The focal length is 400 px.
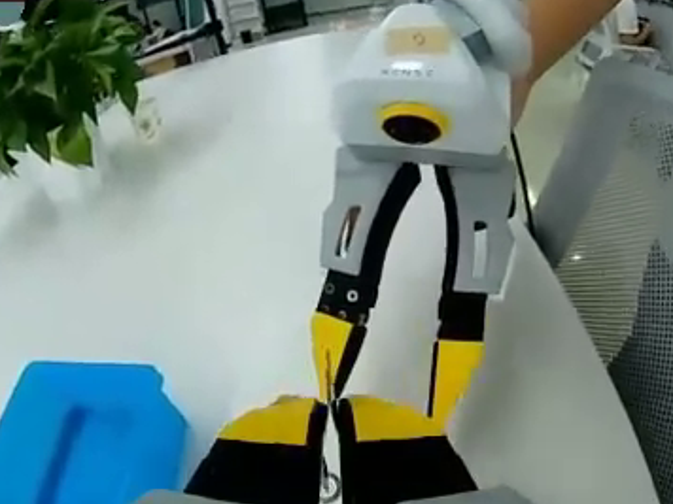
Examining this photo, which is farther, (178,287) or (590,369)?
(178,287)

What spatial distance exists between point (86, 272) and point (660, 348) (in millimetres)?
526

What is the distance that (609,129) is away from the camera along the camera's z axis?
242 millimetres

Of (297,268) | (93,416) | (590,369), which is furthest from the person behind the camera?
(297,268)

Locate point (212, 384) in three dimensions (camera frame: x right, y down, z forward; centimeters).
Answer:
(-8.3, 9.1, 25.1)

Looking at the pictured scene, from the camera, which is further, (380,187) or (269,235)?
(269,235)

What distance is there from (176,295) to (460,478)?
1.016 ft

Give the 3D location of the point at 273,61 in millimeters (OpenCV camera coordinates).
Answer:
(-199, -597, 1142)

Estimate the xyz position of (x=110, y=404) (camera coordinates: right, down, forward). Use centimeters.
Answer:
(-15.2, 10.7, 22.6)

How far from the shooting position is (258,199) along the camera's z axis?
43.9 centimetres

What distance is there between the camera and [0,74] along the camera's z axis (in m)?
0.392

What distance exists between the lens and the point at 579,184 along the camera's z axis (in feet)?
0.915

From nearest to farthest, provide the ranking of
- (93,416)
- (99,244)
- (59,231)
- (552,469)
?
1. (552,469)
2. (93,416)
3. (99,244)
4. (59,231)

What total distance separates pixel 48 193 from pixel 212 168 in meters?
0.403

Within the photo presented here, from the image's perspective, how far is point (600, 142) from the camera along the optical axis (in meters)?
0.252

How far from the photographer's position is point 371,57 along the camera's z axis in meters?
0.131

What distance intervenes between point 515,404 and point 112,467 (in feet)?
0.814

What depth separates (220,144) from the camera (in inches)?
23.95

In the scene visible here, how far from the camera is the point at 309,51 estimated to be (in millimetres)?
1156

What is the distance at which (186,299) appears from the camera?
324 millimetres

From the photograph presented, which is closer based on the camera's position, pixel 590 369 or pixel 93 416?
pixel 590 369

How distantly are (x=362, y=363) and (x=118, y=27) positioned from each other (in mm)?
588

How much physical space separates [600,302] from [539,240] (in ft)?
0.277
